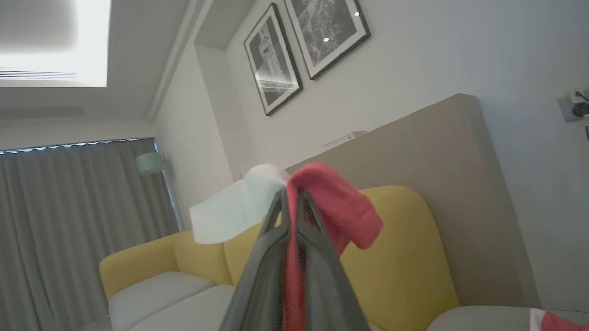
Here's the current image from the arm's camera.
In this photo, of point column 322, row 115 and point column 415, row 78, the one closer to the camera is point column 415, row 78.
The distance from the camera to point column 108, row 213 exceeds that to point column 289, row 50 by 1.20 m.
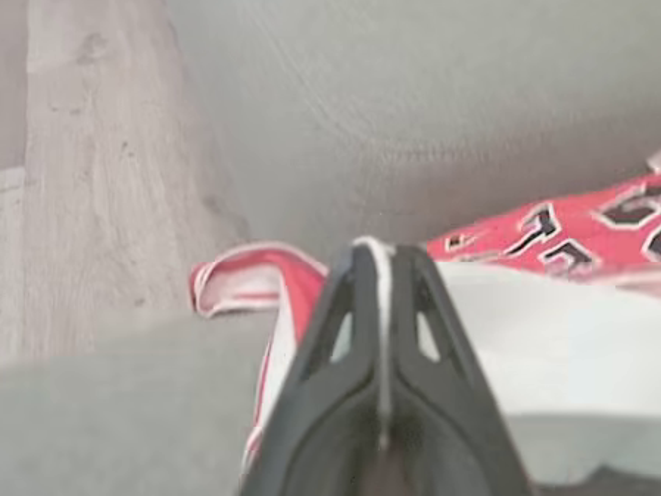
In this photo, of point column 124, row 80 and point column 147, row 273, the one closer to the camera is point column 147, row 273.
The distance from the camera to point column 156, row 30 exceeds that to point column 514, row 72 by 0.88 m.
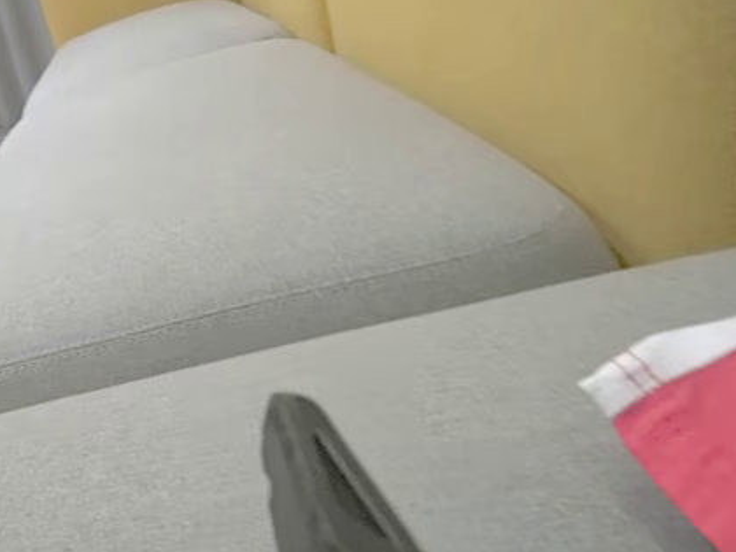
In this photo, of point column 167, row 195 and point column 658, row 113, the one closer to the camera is point column 658, row 113.
